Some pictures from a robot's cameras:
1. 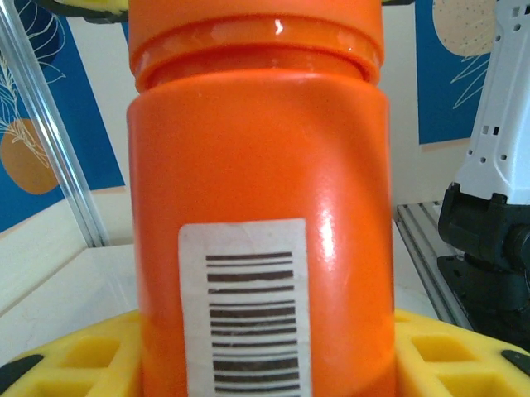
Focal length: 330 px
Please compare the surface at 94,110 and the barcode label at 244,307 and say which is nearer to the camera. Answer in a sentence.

Between the surface at 94,110 and the barcode label at 244,307, the one that comes first in depth is the barcode label at 244,307.

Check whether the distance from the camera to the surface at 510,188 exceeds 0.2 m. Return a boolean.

True

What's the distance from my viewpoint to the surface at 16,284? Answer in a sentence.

From the viewpoint of this photo, the surface at 16,284 is 0.628 m away.

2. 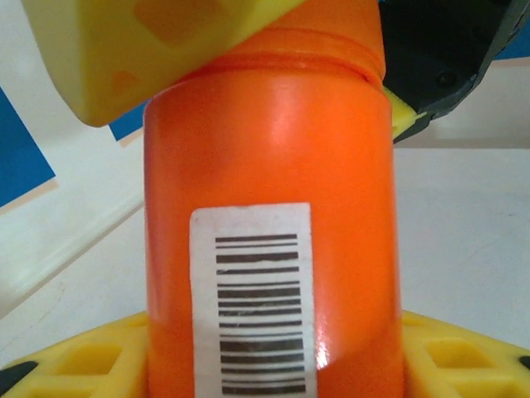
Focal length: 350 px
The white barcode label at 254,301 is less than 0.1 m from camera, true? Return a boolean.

True

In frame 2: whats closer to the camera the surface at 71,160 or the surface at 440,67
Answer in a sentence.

When the surface at 71,160 and the surface at 440,67 are compared by distance to the camera, the closer is the surface at 440,67.

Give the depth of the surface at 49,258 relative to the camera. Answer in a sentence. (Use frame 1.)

The range from the camera to the surface at 49,258 is 0.704 m.

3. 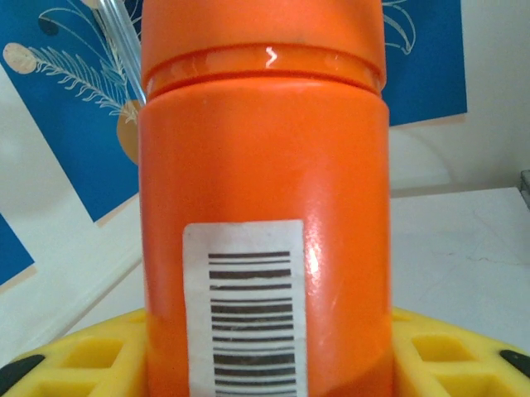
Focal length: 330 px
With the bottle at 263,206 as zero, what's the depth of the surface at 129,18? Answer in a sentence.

The distance from the camera to the surface at 129,18 exceeds that to the bottle at 263,206 by 0.667 m.

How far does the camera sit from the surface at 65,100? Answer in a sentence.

From the lens, the surface at 65,100 is about 0.619 m away.

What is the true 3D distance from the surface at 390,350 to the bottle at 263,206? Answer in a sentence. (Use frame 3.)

Between the surface at 390,350 and the bottle at 263,206, the distance is 0.039 m.

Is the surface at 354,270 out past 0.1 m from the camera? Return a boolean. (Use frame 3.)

False

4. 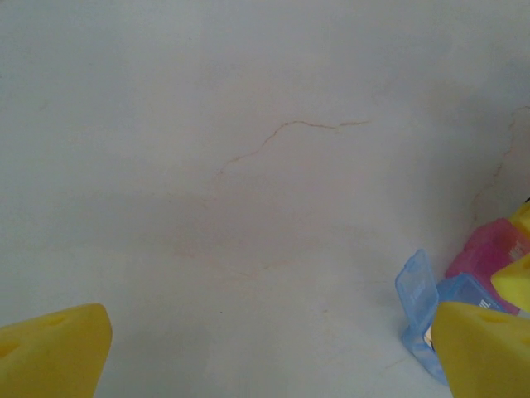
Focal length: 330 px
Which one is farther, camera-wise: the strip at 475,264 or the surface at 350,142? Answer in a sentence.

Of the two, the strip at 475,264 and the surface at 350,142, the farther is the surface at 350,142.

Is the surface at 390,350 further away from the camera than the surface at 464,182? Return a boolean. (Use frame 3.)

False

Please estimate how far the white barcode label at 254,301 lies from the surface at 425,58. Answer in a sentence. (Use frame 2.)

The distance of the white barcode label at 254,301 from the surface at 425,58 is about 0.100 m.

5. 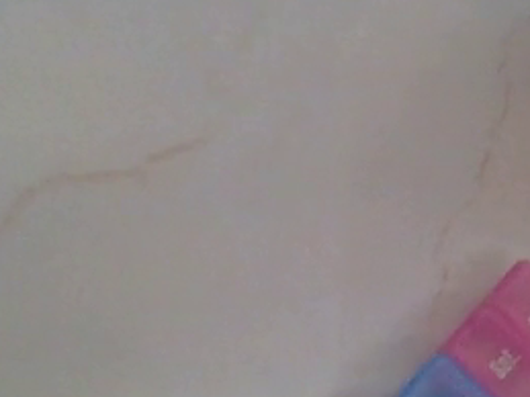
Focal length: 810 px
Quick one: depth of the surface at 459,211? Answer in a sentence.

From where the picture was taken, the surface at 459,211 is about 0.329 m away.

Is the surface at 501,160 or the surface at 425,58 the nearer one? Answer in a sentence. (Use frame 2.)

Of the surface at 501,160 and the surface at 425,58, the lower depth value goes to the surface at 425,58.

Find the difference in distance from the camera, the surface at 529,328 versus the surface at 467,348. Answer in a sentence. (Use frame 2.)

From the camera, the surface at 529,328 is more distant than the surface at 467,348 by 0.229 m.

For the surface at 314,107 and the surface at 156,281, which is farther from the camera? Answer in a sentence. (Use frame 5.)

Comparing the surface at 156,281 and the surface at 314,107, the more distant object is the surface at 314,107.

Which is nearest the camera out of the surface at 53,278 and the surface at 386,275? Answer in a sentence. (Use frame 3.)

Between the surface at 53,278 and the surface at 386,275, the lens is nearest to the surface at 386,275.

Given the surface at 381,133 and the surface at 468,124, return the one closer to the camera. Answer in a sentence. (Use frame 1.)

Comparing how far the surface at 381,133 and the surface at 468,124 are from the camera, the nearer is the surface at 381,133.

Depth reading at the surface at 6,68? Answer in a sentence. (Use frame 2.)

The surface at 6,68 sits 0.485 m from the camera.

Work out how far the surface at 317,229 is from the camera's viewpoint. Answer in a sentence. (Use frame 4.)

The surface at 317,229 is at a depth of 0.208 m.

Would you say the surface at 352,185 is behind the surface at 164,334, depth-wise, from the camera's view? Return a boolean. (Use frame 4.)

True

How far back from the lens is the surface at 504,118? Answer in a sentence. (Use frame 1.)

In camera coordinates, the surface at 504,118 has a depth of 0.301 m.

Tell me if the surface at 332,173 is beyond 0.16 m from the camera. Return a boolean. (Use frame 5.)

True

